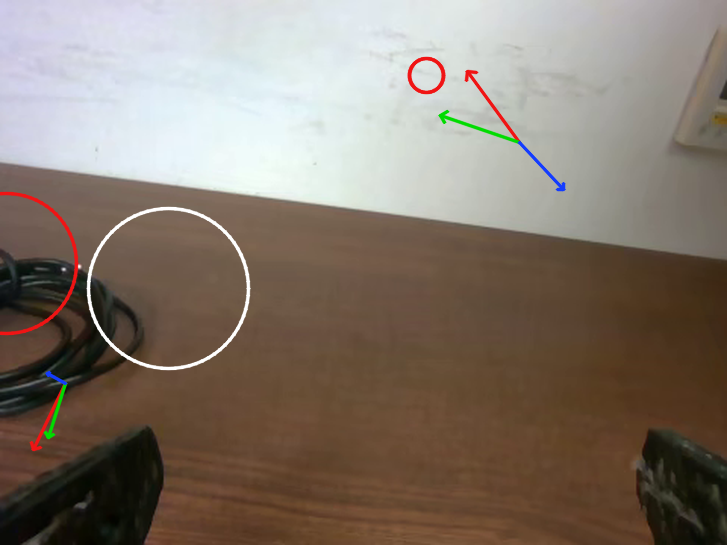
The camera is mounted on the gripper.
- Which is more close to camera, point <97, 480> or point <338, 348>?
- point <97, 480>
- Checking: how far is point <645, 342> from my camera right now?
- 17.1 in
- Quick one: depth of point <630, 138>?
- 21.8 in
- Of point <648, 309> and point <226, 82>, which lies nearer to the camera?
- point <648, 309>
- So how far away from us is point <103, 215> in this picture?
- 21.2 in
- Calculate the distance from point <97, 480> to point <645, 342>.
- 18.4 in
